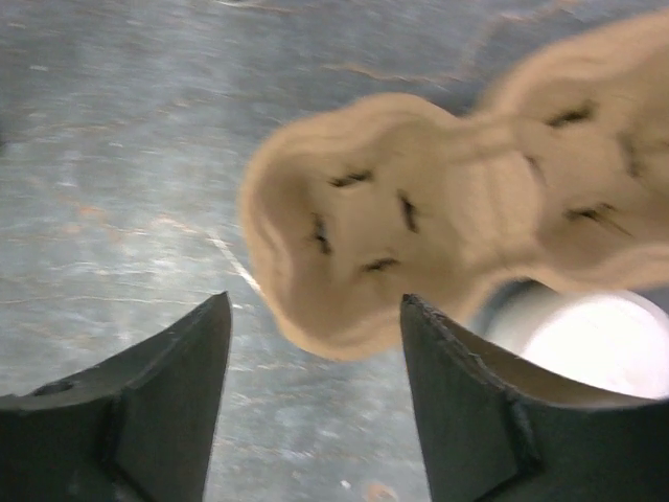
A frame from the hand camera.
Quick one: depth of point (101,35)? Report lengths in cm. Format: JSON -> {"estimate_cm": 25.8}
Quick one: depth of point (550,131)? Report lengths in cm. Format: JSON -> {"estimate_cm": 22.2}
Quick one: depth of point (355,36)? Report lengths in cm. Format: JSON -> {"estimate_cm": 25.6}
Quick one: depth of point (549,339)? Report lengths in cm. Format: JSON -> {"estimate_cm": 22.1}
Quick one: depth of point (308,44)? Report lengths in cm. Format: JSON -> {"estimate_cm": 25.7}
